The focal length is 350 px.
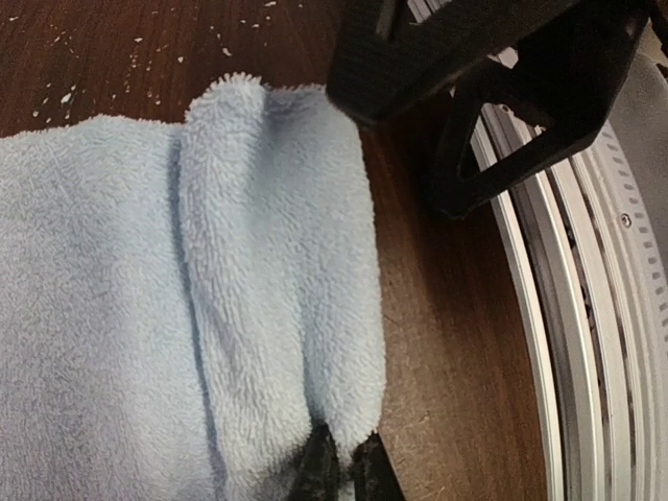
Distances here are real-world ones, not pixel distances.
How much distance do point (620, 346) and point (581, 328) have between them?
0.041 m

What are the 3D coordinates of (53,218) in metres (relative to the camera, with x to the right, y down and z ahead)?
(-0.091, -0.013, 0.084)

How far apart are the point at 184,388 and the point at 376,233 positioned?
0.084 m

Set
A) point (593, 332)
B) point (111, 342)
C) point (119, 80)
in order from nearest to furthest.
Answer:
point (111, 342), point (119, 80), point (593, 332)

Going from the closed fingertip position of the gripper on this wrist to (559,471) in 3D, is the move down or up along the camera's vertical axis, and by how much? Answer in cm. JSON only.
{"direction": "down", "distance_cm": 5.9}

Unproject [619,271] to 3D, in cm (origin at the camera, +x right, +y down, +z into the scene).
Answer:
(16.7, 0.7, 16.7)

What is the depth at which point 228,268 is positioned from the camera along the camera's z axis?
9.0 centimetres

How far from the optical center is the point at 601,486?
0.416 ft

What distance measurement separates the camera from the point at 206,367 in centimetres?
8.8

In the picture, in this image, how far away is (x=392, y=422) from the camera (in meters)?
0.111

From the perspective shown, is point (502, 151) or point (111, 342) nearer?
point (111, 342)

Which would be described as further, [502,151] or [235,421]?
[502,151]

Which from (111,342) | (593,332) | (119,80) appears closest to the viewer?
(111,342)

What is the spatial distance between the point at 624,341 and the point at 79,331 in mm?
253

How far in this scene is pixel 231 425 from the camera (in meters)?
0.084

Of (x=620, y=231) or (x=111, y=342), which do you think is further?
(x=620, y=231)

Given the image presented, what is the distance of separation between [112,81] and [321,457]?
16.1cm

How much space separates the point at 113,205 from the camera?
90 millimetres

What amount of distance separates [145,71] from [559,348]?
9.40 inches

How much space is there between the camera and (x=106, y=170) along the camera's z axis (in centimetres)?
9.0

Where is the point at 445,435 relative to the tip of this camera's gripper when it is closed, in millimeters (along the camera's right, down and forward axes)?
(36, 11, 22)

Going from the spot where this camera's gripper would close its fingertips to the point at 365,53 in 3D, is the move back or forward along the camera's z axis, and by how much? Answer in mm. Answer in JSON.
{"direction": "back", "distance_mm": 37}

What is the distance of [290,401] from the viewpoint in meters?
0.087

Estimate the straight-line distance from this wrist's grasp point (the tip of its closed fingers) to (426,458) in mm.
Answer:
38

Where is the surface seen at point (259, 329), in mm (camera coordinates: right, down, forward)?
(-22, 18, 89)

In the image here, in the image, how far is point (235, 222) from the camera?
0.304 ft

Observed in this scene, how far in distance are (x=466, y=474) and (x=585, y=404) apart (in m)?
0.081
